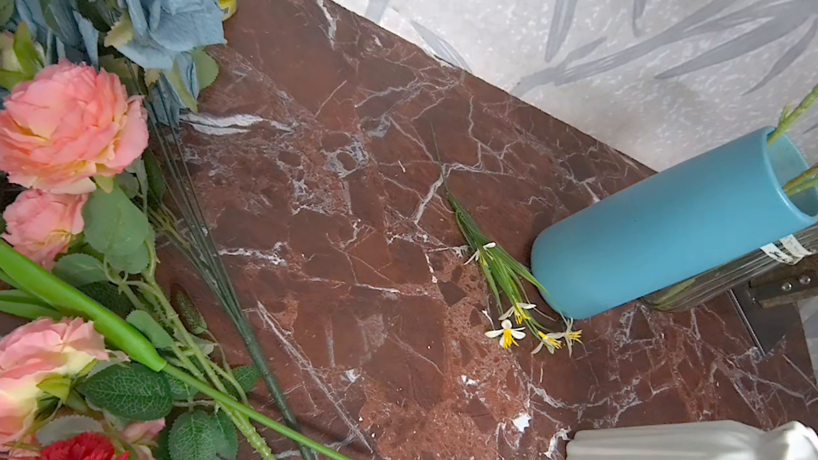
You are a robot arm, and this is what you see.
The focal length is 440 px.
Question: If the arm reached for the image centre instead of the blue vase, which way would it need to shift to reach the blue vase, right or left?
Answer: Right

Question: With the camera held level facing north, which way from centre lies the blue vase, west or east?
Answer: East

